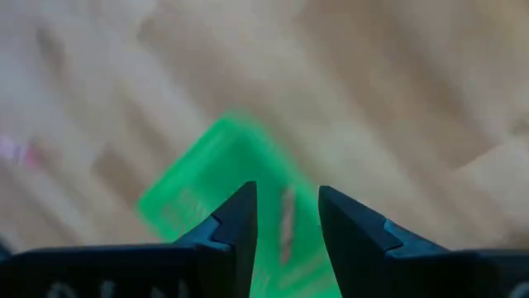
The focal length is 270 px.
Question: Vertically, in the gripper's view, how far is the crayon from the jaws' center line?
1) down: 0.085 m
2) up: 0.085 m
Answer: 1) down: 0.085 m

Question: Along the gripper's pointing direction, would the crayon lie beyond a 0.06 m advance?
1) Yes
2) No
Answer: 1) Yes

